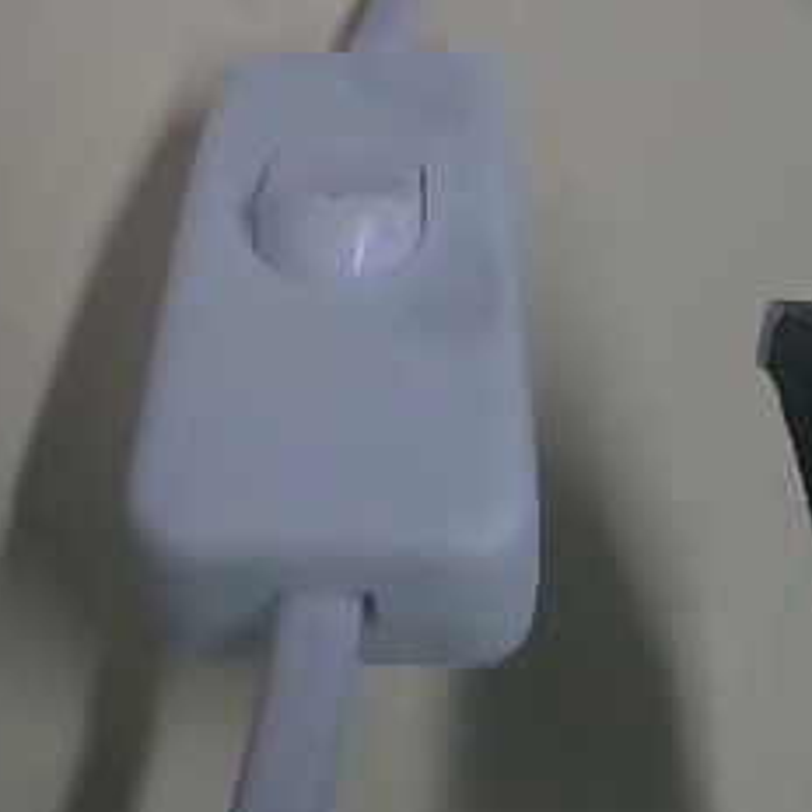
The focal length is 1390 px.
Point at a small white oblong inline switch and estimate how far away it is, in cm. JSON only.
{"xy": [344, 201], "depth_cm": 10.1}
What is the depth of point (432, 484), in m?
0.087
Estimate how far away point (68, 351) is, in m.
0.119
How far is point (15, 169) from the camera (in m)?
0.129
